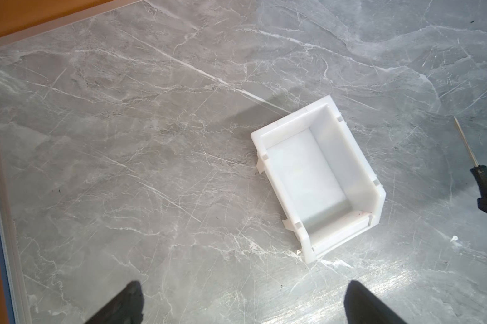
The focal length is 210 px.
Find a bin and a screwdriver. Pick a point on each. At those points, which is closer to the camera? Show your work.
Bin: pixel (316, 182), depth ≈ 33.8 cm
Screwdriver: pixel (482, 177), depth ≈ 28.2 cm
Depths: 28.2 < 33.8
Answer: screwdriver
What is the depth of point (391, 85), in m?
0.371
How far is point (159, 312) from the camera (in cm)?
30.6
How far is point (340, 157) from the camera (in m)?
0.306
